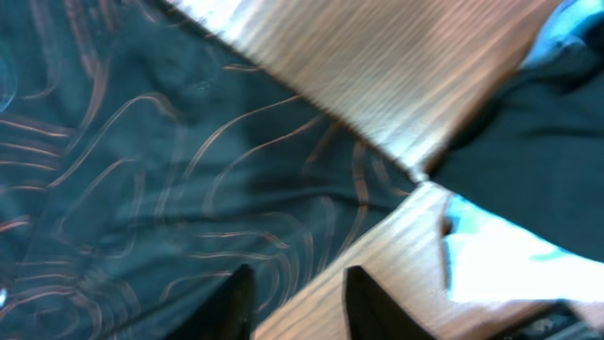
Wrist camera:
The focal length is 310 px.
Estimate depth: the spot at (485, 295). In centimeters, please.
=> 21.9
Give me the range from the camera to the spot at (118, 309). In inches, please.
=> 8.4
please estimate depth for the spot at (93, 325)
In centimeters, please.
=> 22.0
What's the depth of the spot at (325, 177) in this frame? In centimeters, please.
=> 17.2
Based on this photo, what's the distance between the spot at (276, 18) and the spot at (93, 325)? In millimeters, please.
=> 243
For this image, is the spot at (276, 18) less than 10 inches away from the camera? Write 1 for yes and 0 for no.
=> 1
